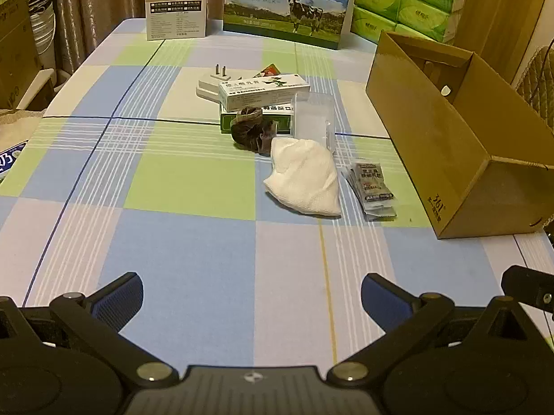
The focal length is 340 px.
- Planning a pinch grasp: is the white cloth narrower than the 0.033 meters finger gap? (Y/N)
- N.
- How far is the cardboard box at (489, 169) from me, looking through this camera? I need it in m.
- 0.272 meters.
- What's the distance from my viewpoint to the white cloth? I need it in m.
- 0.361 meters.
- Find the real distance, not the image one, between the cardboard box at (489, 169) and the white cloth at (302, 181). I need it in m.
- 0.202 meters.
